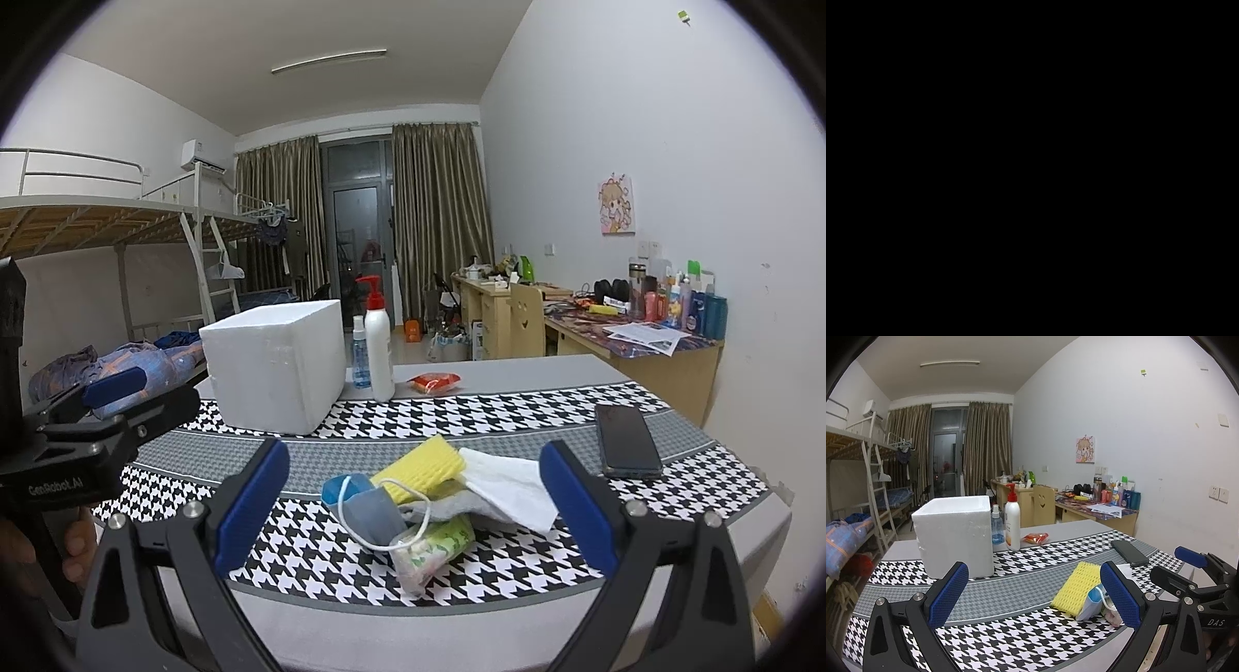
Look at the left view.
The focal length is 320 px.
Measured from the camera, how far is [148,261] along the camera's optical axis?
205.4 cm

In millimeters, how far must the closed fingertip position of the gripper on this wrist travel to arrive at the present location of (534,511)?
146

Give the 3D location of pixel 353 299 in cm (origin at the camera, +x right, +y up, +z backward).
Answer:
(-78.8, 69.7, -406.2)

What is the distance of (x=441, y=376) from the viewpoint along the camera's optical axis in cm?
52.2

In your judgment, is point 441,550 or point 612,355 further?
point 612,355

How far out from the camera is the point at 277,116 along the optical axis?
115.91 inches

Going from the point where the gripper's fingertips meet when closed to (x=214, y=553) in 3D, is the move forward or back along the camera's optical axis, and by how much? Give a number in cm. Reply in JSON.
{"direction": "back", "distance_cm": 7.4}

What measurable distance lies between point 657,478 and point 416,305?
3.677 metres

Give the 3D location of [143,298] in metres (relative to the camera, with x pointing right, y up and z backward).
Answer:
(-2.391, 0.479, -2.025)

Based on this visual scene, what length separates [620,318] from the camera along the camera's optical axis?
1.018 metres

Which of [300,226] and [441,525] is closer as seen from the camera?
[441,525]

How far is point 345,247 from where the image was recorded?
3.874 meters

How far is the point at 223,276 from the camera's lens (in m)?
1.887

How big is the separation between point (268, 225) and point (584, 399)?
3.084 m

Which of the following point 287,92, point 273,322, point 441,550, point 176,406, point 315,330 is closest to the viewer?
point 176,406

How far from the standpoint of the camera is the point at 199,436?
0.396m

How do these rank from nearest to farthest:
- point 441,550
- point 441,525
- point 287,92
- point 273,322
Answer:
point 441,550 → point 441,525 → point 273,322 → point 287,92

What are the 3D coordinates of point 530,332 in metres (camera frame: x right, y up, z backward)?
(0.470, 0.082, -1.212)

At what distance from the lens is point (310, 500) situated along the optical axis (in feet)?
0.933

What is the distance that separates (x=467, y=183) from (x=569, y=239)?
86.90 inches

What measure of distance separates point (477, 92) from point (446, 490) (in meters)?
4.285

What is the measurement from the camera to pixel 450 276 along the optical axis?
3789mm

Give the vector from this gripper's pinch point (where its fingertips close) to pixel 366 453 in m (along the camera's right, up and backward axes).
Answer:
(-0.057, -0.084, -0.238)

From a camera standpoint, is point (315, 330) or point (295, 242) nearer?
point (315, 330)

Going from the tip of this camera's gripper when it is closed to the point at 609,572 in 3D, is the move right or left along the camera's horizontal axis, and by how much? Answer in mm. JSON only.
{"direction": "right", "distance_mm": 48}

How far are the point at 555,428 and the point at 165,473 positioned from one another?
1.722ft

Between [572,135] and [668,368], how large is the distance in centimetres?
160.2
